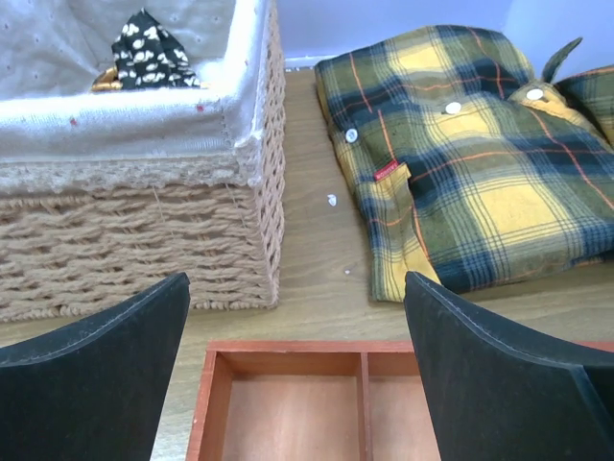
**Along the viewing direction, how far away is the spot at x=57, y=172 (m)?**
0.161

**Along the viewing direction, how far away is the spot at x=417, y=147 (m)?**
0.311

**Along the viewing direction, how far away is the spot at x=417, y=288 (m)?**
0.132

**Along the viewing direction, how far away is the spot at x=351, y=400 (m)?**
0.233

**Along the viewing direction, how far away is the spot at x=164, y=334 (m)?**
0.125

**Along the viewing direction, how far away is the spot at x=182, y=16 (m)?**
0.429

